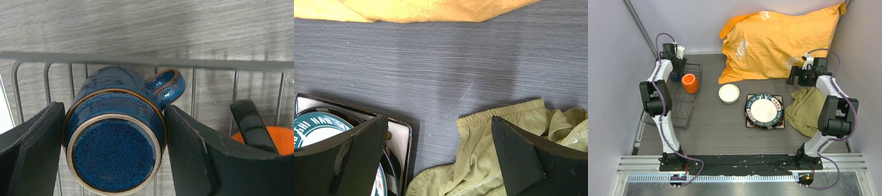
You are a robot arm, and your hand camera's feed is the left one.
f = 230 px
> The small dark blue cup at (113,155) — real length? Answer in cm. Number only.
8.1
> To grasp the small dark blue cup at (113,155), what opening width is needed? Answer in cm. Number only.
5.6
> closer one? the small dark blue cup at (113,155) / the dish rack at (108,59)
small dark blue cup
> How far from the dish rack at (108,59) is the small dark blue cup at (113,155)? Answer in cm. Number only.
11.6
